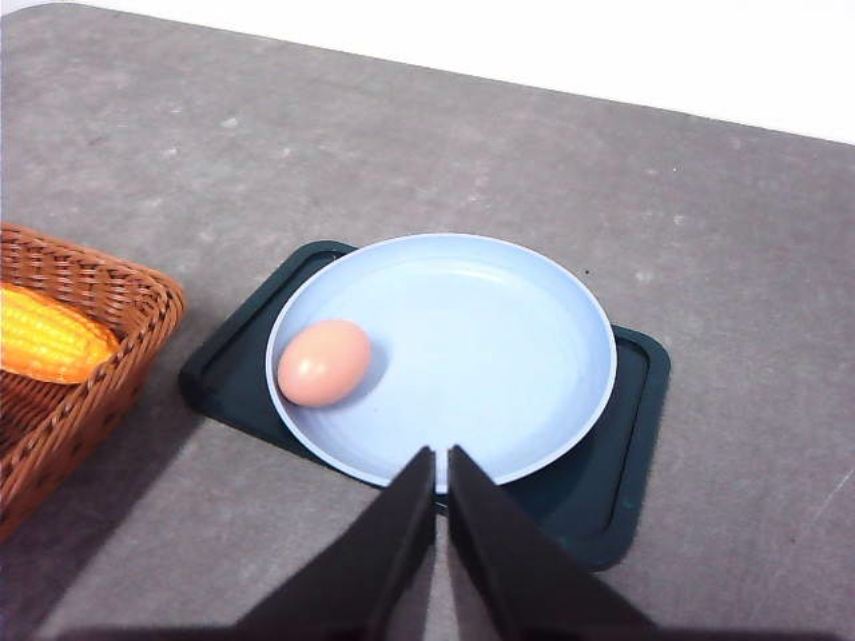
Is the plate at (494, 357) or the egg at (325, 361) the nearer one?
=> egg
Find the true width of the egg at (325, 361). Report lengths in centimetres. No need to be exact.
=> 6
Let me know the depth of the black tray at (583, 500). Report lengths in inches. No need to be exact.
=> 12
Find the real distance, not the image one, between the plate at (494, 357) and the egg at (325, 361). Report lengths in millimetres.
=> 107
